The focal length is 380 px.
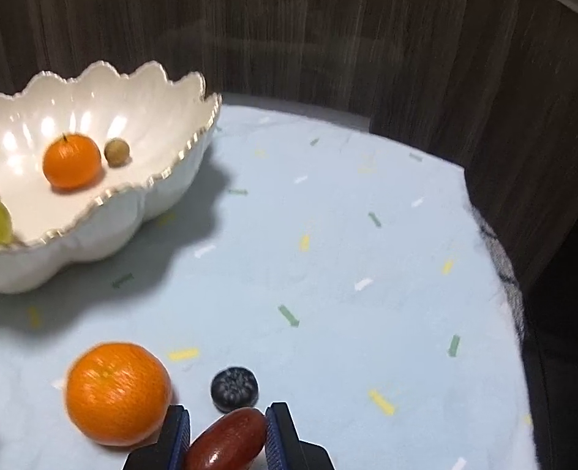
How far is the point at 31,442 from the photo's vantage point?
122 millimetres

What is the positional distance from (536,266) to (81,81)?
775 millimetres

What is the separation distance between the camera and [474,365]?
0.181 meters

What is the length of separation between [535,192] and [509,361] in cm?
52.0

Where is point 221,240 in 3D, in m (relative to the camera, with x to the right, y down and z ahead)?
(-0.042, 0.003, 0.238)

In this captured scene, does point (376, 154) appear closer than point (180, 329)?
No

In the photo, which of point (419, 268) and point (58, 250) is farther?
point (419, 268)

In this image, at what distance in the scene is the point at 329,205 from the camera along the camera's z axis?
282mm

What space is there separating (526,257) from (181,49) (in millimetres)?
716

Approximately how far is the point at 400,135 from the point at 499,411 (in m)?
0.494

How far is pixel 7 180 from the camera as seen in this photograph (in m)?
0.269

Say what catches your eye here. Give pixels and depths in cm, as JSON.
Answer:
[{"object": "light blue patterned cloth", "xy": [374, 274], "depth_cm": 22.9}, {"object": "blueberry", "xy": [233, 387], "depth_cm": 15.1}, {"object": "loose mandarin", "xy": [117, 394], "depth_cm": 12.1}, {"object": "dark red oval fruit", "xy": [225, 452], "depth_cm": 9.3}]

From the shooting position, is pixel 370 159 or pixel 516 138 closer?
pixel 370 159

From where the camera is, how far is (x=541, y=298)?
60.0cm

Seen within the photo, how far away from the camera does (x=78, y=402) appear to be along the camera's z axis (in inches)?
4.65

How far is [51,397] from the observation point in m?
0.141

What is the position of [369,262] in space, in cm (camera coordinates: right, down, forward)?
(5.1, 1.6, 23.7)

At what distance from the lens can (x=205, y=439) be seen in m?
0.097
